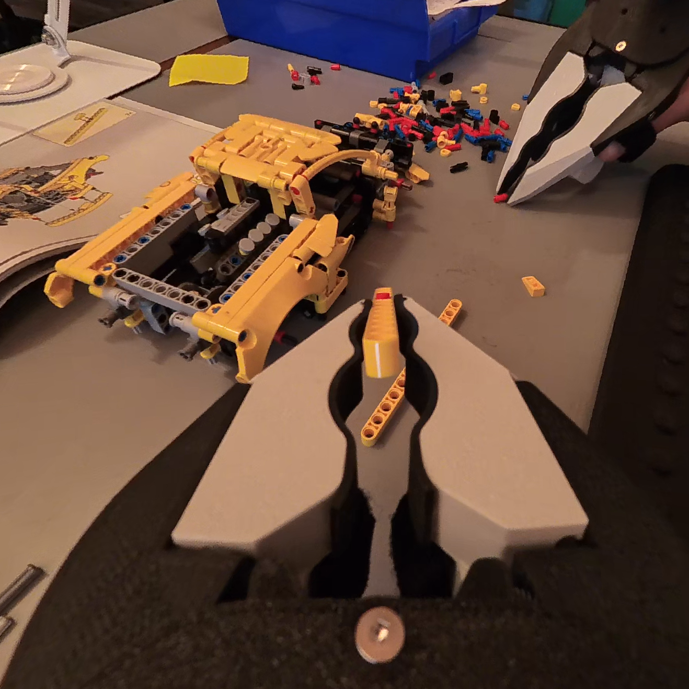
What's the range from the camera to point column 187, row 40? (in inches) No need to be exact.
~21 inches.

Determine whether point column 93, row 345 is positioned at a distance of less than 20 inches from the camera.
Yes.

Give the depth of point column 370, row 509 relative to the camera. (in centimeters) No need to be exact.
~18 centimeters.

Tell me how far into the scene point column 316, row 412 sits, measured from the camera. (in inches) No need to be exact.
~3 inches.

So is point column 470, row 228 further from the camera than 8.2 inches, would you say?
Yes.

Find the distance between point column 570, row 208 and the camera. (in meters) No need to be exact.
~0.31 meters.

